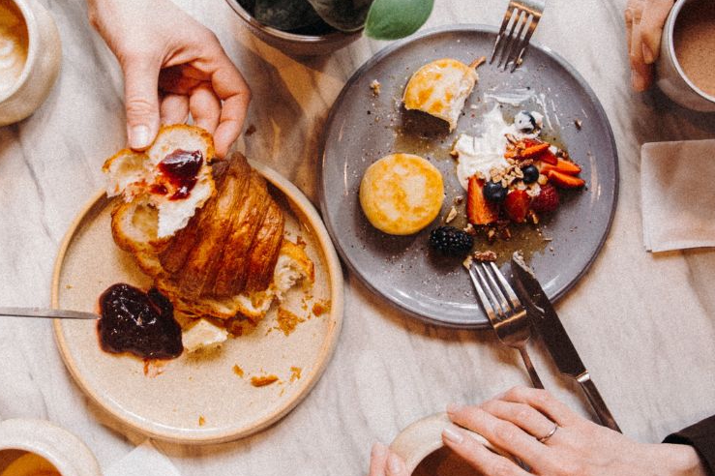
### What is the distance between the camera and the beige speckled plate at x=211, y=372 (centimeters)?
65.1

### What's the depth of the gray ceramic plate at x=416, y=133 in this frame (centimeters)?
66.8

### Estimate the true distance between the beige speckled plate at x=211, y=372 and the gray ceramic plate at x=416, y=133. Report lengths in centimeters.
23.7

### What's the z-distance of the spot at x=677, y=371 from the camera (centimeters)?
65.7

### How far does the camera sit from the spot at x=229, y=304 (centimeters)?
63.8

### So is the spot at x=442, y=316 further from the camera than 90cm, would you say?
no

### Along the viewing direction, how far away is the spot at x=248, y=241 (centimeters)?
61.0

